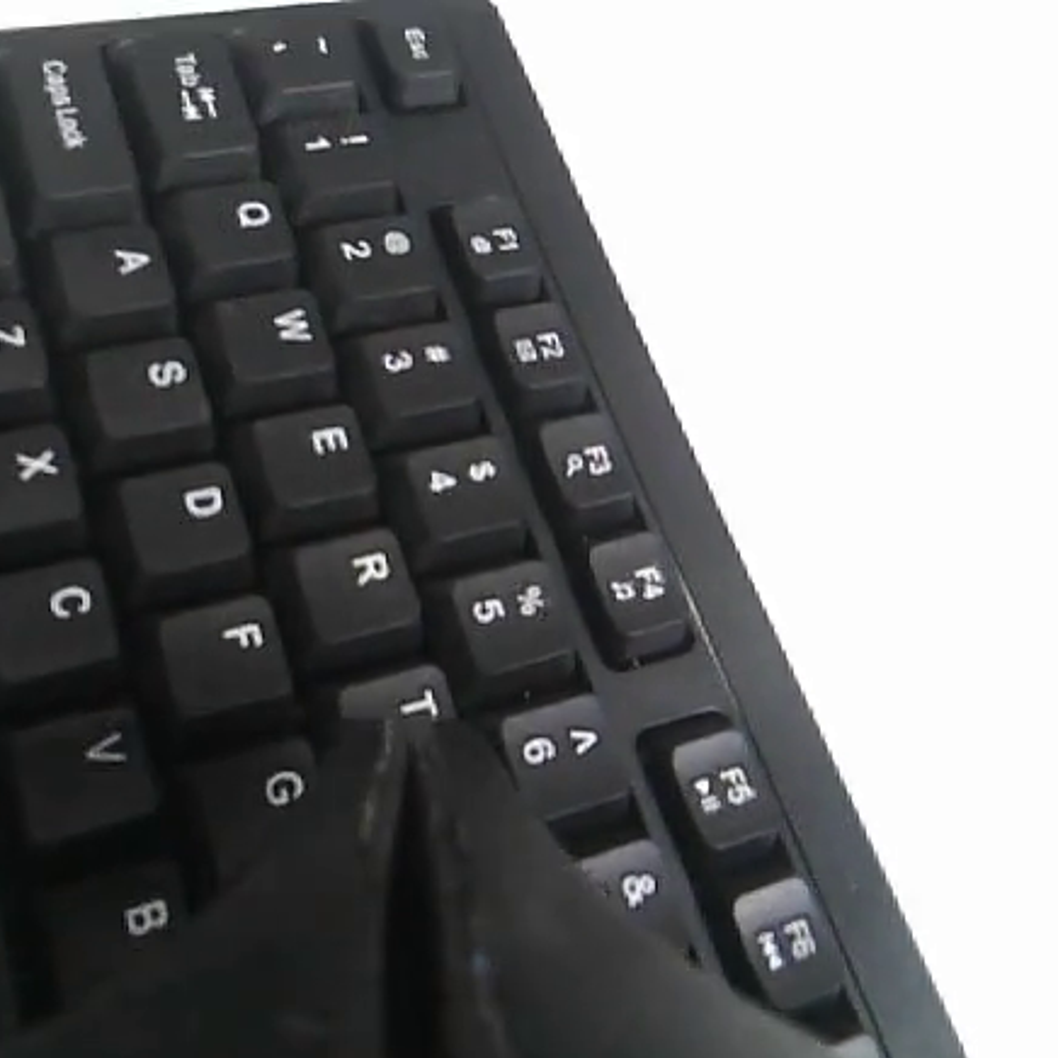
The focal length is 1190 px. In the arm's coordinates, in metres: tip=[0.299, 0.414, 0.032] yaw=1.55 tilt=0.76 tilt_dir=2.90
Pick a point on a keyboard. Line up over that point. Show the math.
Keyboard: pixel (132, 406)
Where the gripper would land: (360, 889)
Error right in the picture ~ -0.032 m
Error up in the picture ~ 0.060 m
Picture right, in the arm's axes = (cos(yaw), sin(yaw)) = (cos(1.55), sin(1.55)) = (0.021, 1.000)
Picture up, in the arm's axes = (-sin(yaw), cos(yaw)) = (-1.000, 0.021)
Move = error right * picture right + error up * picture up = -0.032 * (0.021, 1.000) + 0.060 * (-1.000, 0.021) = (-0.061, -0.031) m
Goal = tip + move = (0.299, 0.414) + (-0.061, -0.031) = (0.238, 0.383) m
Length of the move = sqrt((-0.061)**2 + (-0.031)**2) = 0.068 m
Lined up already (within 0.02 m)? 0.068 >= 0.02, so no
